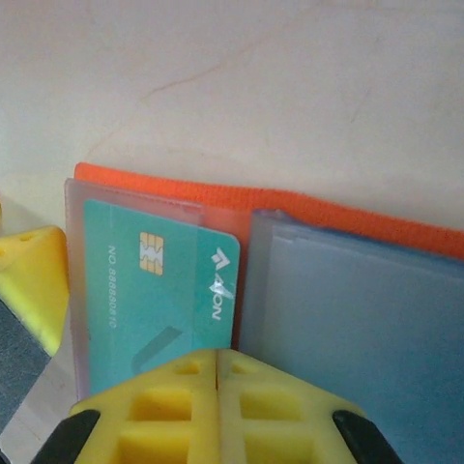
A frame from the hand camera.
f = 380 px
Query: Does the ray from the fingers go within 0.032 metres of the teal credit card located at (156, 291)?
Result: yes
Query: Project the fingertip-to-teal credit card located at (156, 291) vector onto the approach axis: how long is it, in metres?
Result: ~0.020 metres
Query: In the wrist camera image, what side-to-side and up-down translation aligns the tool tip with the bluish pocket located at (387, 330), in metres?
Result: right by 0.035 metres / up by 0.020 metres
